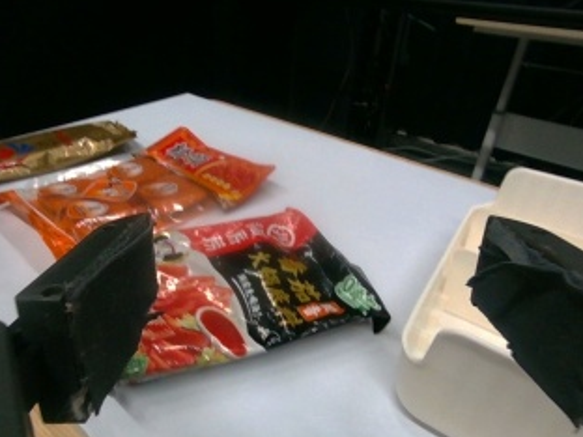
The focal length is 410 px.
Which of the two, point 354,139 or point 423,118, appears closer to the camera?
point 354,139

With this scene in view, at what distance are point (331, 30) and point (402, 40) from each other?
0.919 ft

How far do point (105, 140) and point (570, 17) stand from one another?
1054 mm

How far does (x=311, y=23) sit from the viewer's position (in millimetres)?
1483

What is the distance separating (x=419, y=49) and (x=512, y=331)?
2336 millimetres

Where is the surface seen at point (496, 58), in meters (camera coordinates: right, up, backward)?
(0.979, 0.767, -1.980)

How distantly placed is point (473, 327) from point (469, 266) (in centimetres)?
5.0

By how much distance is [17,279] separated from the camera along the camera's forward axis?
1.073 feet

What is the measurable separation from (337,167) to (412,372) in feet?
1.177

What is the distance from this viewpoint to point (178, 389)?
25.7 centimetres

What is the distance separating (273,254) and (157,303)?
0.099 m

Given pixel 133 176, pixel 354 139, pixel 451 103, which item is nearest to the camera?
pixel 133 176

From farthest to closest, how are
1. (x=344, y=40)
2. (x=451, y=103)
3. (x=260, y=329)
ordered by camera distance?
1. (x=451, y=103)
2. (x=344, y=40)
3. (x=260, y=329)

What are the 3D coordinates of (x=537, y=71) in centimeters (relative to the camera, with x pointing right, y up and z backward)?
(101.3, 60.6, -171.1)

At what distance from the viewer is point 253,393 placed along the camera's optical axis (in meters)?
0.260

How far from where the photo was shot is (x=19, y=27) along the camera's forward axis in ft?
3.428

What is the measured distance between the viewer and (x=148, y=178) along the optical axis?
0.447m

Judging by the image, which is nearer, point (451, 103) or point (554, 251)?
point (554, 251)

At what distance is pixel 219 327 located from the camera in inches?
10.60

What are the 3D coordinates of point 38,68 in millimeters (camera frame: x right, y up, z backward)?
(-724, 431, -1122)

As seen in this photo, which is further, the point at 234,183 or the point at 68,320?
the point at 234,183

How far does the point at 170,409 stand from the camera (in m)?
0.245

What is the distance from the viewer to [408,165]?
0.576 m
